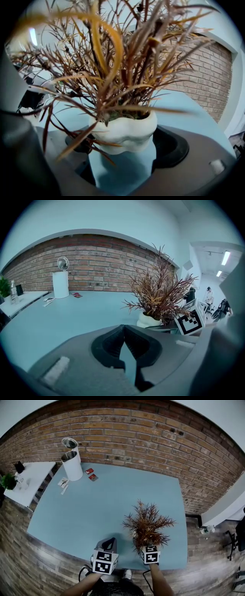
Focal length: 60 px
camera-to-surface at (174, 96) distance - 32 cm
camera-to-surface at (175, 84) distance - 45 cm
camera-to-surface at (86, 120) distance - 17 cm
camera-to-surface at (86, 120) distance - 17 cm
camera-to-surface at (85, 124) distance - 15 cm
